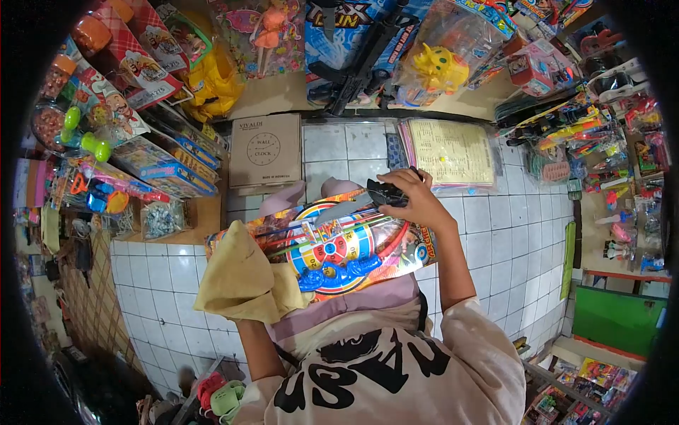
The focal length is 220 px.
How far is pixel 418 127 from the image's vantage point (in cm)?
97.0

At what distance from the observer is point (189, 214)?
72.2 centimetres

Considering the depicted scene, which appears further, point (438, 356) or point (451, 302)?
point (451, 302)

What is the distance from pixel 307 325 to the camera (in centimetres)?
39.1

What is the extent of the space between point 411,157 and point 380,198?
26.83 inches

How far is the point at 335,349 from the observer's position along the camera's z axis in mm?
298

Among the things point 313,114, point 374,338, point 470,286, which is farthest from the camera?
point 313,114

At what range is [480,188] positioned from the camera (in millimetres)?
1010

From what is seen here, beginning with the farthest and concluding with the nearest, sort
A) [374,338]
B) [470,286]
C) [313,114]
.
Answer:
1. [313,114]
2. [470,286]
3. [374,338]

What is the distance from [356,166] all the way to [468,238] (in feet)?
2.30

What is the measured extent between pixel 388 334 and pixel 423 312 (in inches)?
6.14

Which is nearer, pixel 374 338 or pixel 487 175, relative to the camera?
pixel 374 338

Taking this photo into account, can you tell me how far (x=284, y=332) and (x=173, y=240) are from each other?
725mm

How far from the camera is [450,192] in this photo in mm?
1003

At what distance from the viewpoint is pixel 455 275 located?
0.34m

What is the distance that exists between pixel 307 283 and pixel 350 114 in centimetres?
86.4

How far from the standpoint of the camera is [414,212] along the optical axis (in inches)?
13.76

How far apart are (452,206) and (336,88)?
0.79 meters

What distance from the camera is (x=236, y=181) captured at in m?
0.83

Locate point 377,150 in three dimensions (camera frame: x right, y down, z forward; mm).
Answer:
(152, -329, 989)

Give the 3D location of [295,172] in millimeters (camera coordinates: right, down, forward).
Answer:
(-209, -195, 879)

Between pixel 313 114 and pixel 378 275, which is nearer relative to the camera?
pixel 378 275

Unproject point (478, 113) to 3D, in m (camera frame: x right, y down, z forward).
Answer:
(0.688, -0.545, 0.867)
